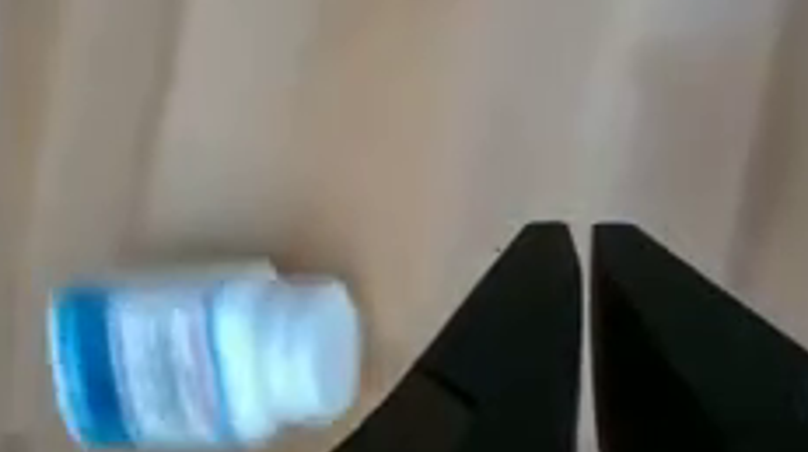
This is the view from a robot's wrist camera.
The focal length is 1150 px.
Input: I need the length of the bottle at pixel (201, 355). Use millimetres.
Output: approx. 88 millimetres
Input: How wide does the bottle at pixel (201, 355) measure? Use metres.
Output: approx. 0.051 metres
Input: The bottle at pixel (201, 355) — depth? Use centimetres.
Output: approx. 32.2 centimetres
